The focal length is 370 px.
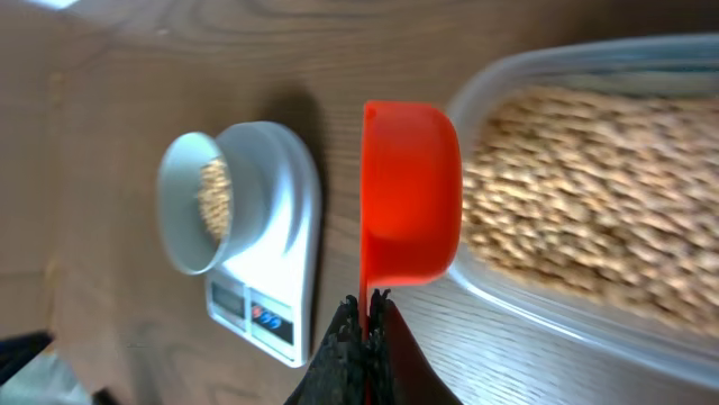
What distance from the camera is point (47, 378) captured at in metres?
0.908

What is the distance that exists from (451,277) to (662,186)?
135mm

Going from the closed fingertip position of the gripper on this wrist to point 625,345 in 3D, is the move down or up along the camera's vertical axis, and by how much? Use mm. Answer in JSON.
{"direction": "down", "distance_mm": 21}

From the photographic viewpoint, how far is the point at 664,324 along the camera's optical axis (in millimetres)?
145

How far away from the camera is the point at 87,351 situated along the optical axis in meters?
0.732

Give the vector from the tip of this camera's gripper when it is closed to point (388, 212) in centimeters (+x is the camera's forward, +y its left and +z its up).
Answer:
(-0.4, -0.8, 3.2)

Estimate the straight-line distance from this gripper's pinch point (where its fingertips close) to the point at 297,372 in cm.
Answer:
29.7

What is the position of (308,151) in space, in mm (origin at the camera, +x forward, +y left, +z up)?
(339, 44, 45)

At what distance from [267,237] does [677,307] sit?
0.269 meters

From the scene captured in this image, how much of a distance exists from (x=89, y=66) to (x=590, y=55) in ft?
2.791

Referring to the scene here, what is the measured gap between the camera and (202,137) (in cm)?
29.4

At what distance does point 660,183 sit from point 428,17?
18.4 cm

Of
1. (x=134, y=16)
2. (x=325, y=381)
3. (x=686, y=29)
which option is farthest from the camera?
(x=134, y=16)

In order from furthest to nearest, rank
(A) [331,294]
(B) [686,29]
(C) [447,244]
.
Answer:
1. (A) [331,294]
2. (B) [686,29]
3. (C) [447,244]

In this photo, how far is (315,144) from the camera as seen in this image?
33.5cm

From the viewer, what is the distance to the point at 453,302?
0.840 feet

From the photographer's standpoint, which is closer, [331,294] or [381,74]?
[381,74]

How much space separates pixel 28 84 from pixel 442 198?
105.1 centimetres

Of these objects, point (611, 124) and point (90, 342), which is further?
point (90, 342)

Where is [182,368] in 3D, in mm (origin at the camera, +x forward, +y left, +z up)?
(493, 236, -229)

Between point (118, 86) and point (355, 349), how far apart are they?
0.709 meters

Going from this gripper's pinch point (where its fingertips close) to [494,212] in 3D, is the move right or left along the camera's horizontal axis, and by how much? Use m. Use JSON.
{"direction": "right", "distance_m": 0.070}

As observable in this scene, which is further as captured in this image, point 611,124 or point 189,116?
point 189,116

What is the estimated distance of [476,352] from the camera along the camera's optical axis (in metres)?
0.246

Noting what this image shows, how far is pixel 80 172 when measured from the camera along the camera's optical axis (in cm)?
74.1

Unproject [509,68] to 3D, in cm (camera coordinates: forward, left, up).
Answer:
(16.2, -6.9, 5.9)

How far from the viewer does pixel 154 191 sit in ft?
1.754
